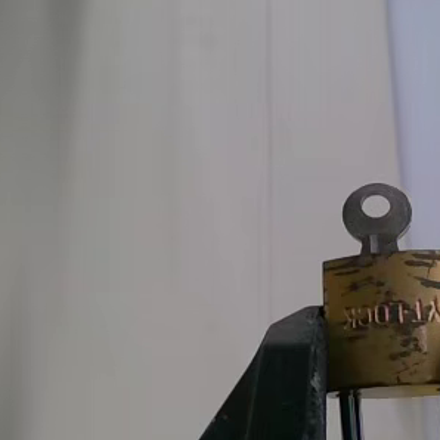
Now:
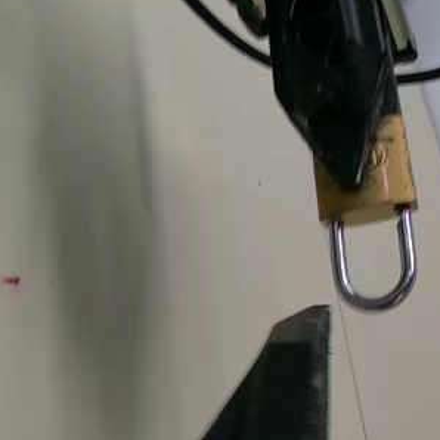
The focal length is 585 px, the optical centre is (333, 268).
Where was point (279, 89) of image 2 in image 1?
moved
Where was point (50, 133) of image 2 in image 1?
out of view
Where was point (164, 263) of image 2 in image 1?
[81, 100]
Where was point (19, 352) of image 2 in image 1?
out of view
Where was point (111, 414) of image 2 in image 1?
out of view
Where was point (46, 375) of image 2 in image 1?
out of view
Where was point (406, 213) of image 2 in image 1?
moved
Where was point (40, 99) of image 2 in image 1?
out of view
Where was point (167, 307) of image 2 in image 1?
[75, 155]
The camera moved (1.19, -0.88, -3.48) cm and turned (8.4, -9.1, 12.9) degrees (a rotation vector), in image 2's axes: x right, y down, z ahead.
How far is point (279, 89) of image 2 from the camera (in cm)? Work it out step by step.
Match in image 1: it moved, so can't triangulate
Depth ≈ 13.3 cm
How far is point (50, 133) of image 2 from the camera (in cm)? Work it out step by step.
Match in image 1: out of view, so can't triangulate
Depth ≈ 24.4 cm
